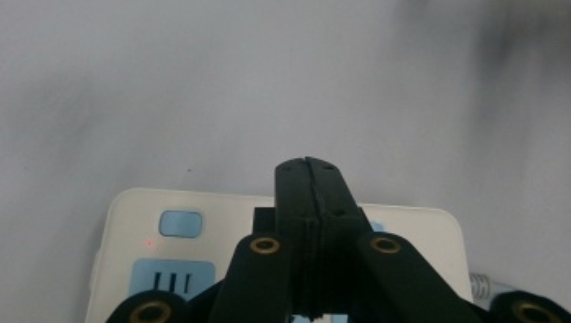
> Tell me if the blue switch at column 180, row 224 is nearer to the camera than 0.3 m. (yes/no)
Yes
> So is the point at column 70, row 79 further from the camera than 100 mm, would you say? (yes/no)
Yes
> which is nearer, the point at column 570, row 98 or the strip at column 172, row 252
strip at column 172, row 252
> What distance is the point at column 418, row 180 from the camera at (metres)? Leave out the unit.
0.215
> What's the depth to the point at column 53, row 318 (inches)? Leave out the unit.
6.2
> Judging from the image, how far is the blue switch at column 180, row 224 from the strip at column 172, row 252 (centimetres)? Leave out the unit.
1.2
